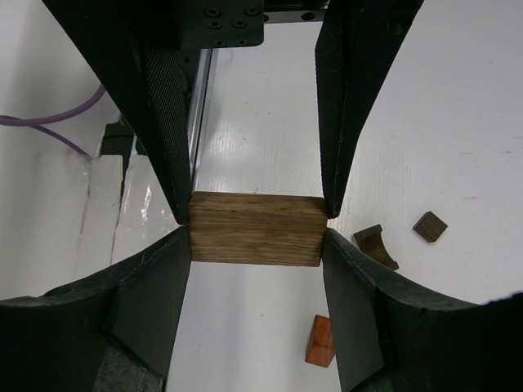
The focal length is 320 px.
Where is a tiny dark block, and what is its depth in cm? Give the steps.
Position in the image: (429, 226)
Opposite edges: (421, 219), (440, 235)
Span in pixels = √((440 - 421)² + (235 - 219)²) = 25 px
Actual span ≈ 3.2 cm
Distance from the camera = focal length · actual span / span in pixels = 320 · 3.2 / 25 = 41.0 cm
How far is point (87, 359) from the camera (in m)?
0.065
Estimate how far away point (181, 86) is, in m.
0.136
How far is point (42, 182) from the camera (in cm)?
47.0
